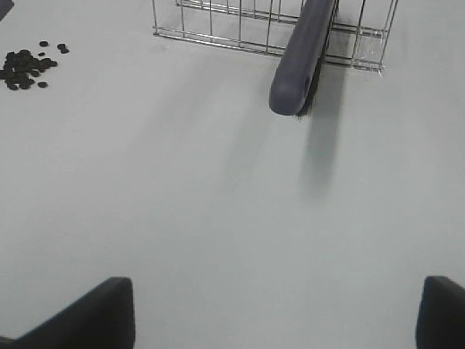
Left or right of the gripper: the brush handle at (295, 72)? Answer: Right, as far as I can tell.
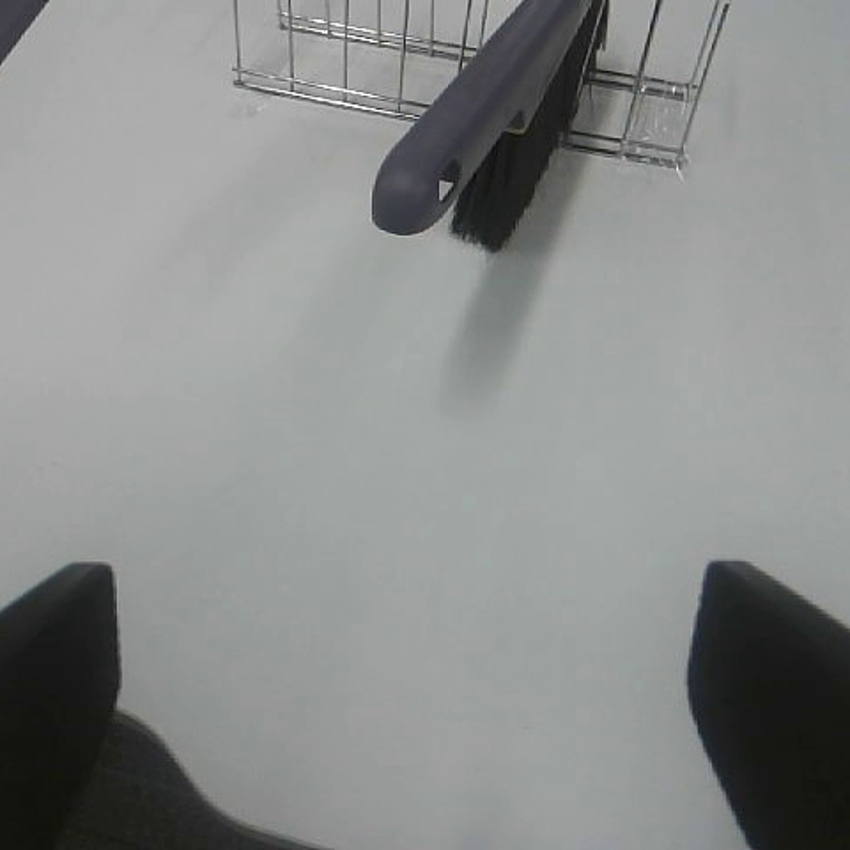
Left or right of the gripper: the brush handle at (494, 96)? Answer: Right, as far as I can tell.
